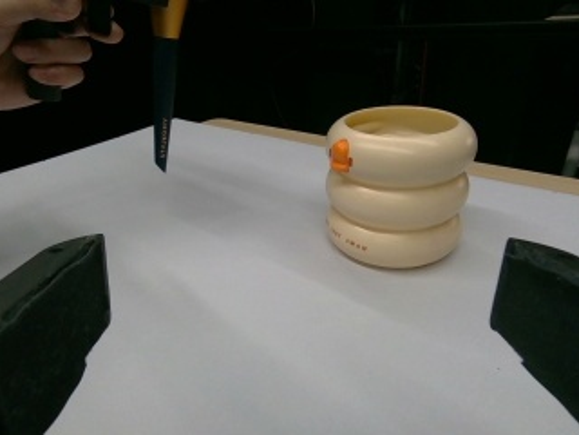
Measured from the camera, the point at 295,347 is 23.8 centimeters away.
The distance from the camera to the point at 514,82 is 146.6 centimeters.
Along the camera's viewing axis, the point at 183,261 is 31.9 centimeters out.
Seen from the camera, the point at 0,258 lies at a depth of 34.0 centimeters.
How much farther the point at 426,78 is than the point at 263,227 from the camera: 122.9 centimeters.
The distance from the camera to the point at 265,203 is 39.9 centimeters.
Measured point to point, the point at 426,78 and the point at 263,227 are 145.9 centimeters apart.
